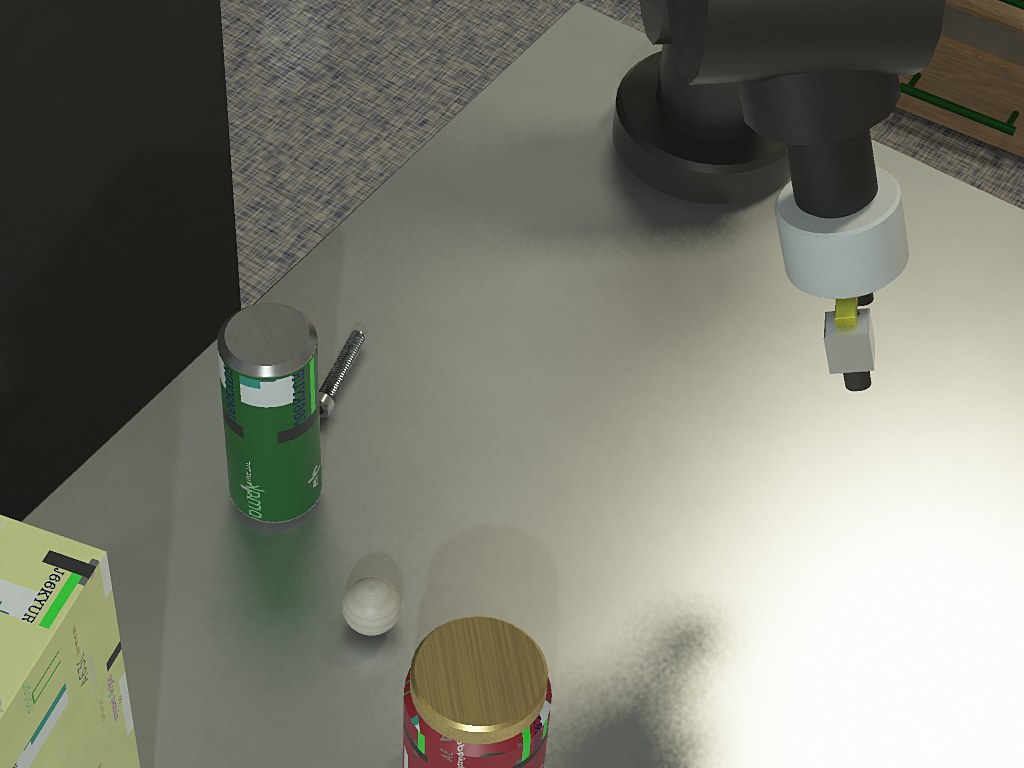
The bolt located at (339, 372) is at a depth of 1.30 meters.
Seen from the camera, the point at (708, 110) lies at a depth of 1.40 meters.
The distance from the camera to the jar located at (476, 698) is 1.05 meters.
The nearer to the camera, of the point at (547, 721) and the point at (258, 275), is the point at (547, 721).
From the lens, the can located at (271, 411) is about 1.16 meters away.
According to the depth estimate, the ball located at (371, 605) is 1.17 meters from the camera.
